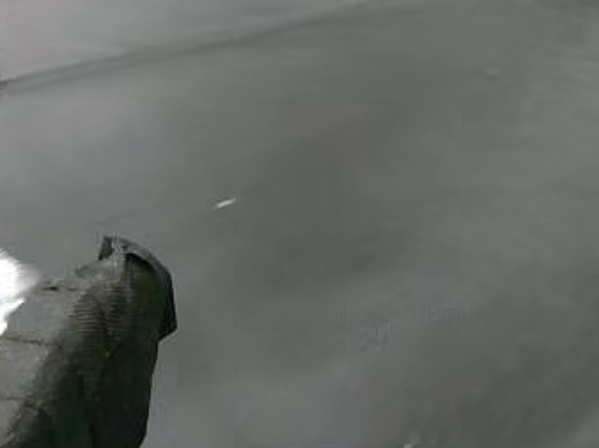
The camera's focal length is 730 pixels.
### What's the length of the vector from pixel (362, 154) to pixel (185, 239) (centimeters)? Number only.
7

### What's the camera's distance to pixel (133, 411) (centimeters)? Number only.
9

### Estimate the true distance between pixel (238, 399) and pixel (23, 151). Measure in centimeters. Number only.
12

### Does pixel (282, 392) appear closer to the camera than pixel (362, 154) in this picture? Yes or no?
Yes

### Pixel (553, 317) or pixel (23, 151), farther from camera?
pixel (23, 151)

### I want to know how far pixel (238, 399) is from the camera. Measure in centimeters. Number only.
16

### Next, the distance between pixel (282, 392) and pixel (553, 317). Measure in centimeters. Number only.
7

